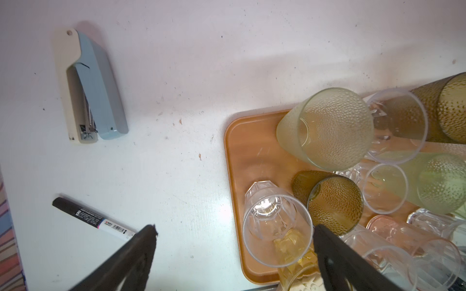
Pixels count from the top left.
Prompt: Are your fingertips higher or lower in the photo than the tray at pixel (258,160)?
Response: Lower

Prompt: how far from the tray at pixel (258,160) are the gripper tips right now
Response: 0.188 metres

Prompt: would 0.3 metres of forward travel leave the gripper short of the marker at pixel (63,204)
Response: No

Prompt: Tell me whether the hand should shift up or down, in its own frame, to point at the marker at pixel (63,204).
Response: Down

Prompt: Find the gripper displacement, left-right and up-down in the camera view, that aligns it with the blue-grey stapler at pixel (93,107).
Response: Left: 0.199 metres, up: 0.026 metres

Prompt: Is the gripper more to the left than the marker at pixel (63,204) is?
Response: No

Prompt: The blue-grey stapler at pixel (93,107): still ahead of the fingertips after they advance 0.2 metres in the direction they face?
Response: No

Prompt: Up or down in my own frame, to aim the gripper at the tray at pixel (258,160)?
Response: Down

